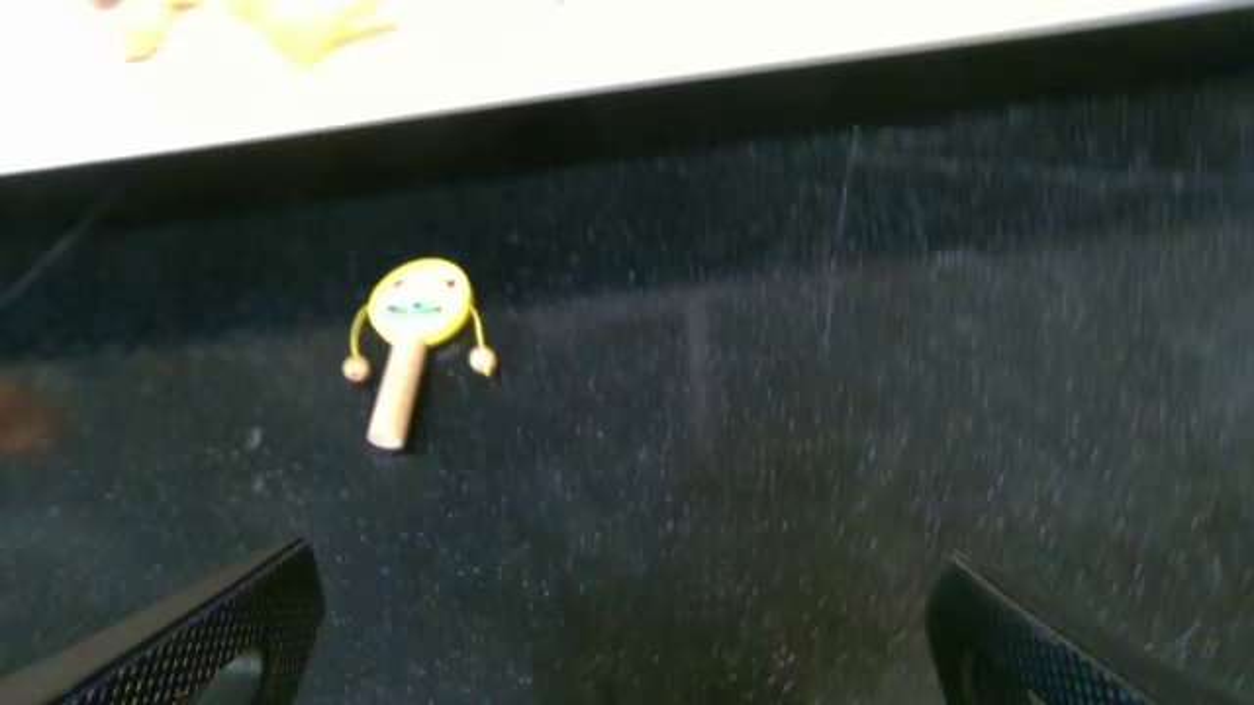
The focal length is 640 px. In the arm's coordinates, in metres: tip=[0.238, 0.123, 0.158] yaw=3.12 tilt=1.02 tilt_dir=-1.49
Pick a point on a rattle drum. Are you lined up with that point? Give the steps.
Rattle drum: at (410, 343)
Spot straight below the gripper: (688, 651)
Error right in the image ≈ -0.126 m
Error up in the image ≈ 0.129 m
Image right, in the arm's axes = (cos(yaw), sin(yaw)) = (cos(3.12), sin(3.12)) = (-1.000, 0.022)
Image up, in the arm's axes = (-sin(yaw), cos(yaw)) = (-0.022, -1.000)
Move = error right × image right + error up × image up = -0.126 × (-1.000, 0.022) + 0.129 × (-0.022, -1.000) = (0.123, -0.132) m
Goal = tip + move = (0.238, 0.123) + (0.123, -0.132) = (0.361, -0.009) m
Distance to move = √(0.123² + (-0.132)²) = 0.180 m
Lined up (within 0.02 m)? 0.180 ≥ 0.02, so no
